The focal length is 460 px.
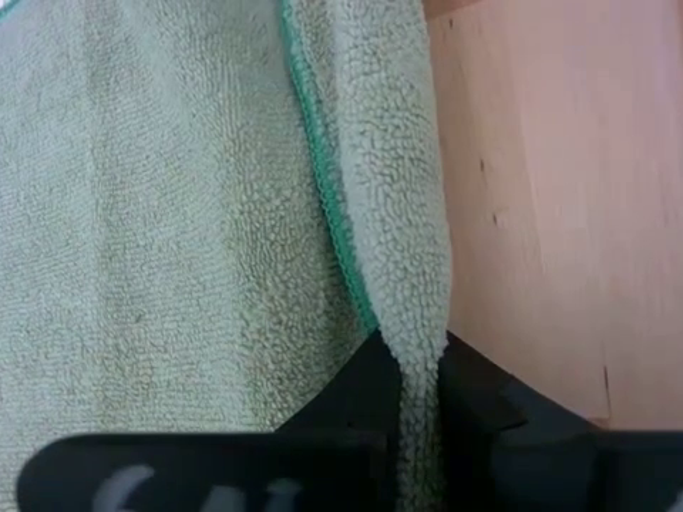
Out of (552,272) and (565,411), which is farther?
(552,272)

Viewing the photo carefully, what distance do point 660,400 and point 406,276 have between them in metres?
0.057

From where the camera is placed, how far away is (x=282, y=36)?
13.2cm

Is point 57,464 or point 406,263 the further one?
point 406,263

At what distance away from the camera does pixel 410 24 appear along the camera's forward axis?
0.341 ft

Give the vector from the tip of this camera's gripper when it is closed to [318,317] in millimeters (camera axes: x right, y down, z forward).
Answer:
(-21, -5, 9)

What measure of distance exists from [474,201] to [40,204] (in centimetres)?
15.0

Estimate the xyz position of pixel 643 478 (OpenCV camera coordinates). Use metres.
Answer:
(0.023, 0.017, 0.034)

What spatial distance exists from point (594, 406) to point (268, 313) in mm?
79

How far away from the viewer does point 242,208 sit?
128 millimetres

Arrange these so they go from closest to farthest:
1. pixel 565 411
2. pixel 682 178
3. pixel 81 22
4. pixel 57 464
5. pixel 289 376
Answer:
1. pixel 57 464
2. pixel 565 411
3. pixel 682 178
4. pixel 289 376
5. pixel 81 22

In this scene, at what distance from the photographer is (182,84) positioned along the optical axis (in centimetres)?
14.2

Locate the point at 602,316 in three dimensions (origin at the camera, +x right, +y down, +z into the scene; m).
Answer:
(0.056, 0.013, 0.095)

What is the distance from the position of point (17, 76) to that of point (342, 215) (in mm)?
150

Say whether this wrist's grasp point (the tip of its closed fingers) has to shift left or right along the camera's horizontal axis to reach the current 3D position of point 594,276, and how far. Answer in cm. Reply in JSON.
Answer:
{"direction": "right", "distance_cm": 3.9}

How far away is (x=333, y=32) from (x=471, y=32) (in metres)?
0.034

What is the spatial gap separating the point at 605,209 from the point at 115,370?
5.58 inches

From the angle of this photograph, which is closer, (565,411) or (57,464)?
(57,464)

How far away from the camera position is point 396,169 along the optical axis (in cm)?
9.7

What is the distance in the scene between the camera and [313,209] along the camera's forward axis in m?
0.122

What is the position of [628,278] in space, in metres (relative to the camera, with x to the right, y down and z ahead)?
(0.060, 0.005, 0.093)

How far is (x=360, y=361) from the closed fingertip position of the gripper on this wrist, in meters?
0.030

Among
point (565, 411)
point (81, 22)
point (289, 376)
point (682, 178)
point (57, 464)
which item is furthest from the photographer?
point (81, 22)

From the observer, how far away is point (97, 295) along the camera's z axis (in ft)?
0.495

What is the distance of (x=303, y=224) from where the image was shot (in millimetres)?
122

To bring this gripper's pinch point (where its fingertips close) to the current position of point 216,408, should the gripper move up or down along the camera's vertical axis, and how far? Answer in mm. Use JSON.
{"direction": "down", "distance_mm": 21}

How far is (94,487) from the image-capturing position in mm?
37
